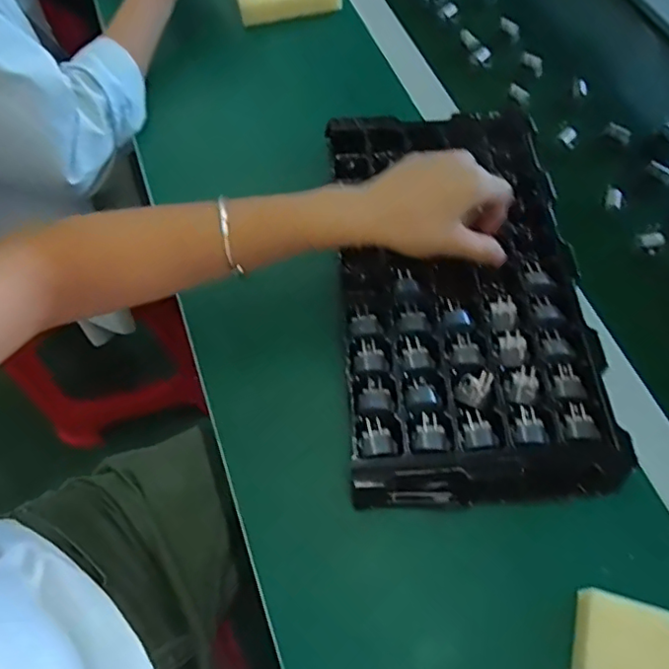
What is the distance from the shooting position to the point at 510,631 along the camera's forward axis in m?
0.41

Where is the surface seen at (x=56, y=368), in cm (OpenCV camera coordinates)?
(-51.5, 6.3, 105.3)

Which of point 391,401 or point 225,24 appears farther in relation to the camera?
point 225,24

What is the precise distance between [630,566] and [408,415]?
18.5cm

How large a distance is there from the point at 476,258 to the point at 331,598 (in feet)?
0.97

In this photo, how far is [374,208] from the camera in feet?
1.32

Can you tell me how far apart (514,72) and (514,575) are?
0.53m

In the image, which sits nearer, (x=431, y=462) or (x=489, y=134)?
(x=431, y=462)

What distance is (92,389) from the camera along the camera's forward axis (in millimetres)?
1104

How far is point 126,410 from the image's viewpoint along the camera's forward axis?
1.20 meters

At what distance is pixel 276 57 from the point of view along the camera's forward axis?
2.327ft

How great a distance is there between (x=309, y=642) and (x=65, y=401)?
826mm

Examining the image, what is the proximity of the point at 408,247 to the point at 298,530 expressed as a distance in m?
0.26

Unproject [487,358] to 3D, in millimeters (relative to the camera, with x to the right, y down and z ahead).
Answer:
(122, 19, 453)

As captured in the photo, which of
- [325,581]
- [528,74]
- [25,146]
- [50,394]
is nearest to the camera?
[325,581]

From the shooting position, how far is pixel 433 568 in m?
0.45

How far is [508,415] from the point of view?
0.43m

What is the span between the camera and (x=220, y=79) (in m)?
0.70

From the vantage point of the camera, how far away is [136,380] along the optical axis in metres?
1.14

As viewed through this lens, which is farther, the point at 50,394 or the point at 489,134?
the point at 50,394

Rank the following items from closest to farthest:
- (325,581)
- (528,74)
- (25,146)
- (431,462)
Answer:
(431,462) < (325,581) < (25,146) < (528,74)

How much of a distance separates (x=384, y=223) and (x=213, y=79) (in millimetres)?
420

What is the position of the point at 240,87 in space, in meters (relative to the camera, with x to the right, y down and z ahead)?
(-0.120, -0.314, 0.721)
